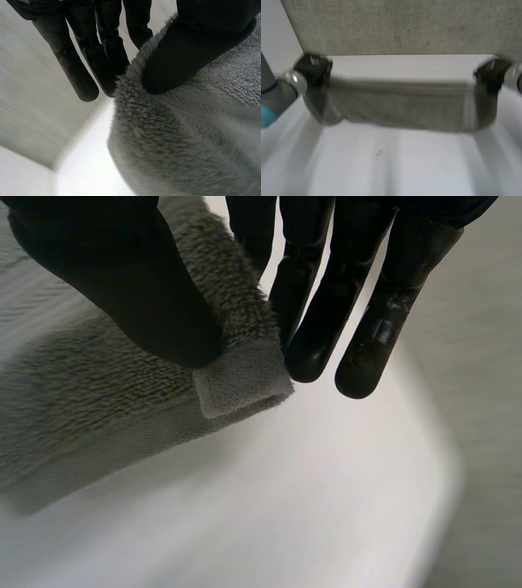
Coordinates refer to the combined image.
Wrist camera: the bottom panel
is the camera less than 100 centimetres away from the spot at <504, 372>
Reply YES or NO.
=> YES
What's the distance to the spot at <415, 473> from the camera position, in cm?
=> around 54.1 centimetres
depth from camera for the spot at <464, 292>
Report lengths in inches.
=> around 20.5 inches
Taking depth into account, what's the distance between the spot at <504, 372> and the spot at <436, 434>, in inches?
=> around 6.4 inches
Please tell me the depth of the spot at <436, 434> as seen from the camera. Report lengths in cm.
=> around 61.9 centimetres
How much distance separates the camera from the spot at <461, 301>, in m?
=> around 0.527 metres
